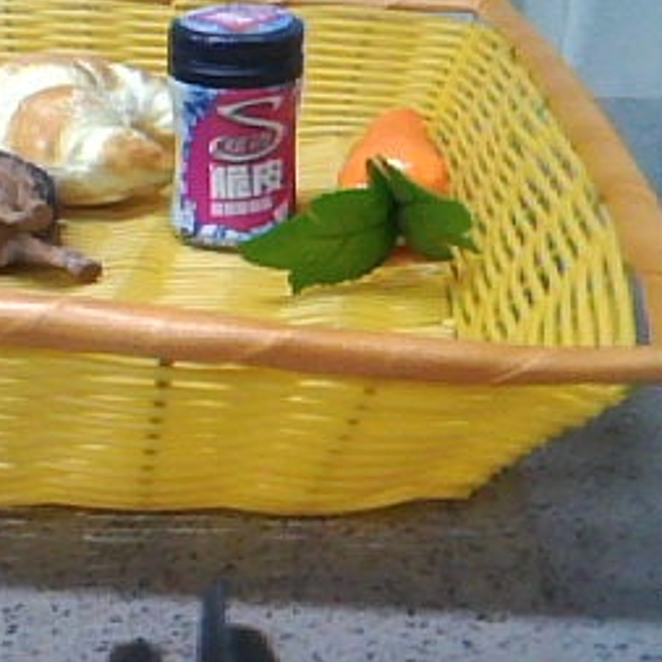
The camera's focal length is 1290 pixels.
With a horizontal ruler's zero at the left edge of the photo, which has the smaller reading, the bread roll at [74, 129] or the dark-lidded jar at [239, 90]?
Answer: The bread roll.
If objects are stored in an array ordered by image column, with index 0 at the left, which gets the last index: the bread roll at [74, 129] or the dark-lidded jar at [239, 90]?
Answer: The dark-lidded jar.
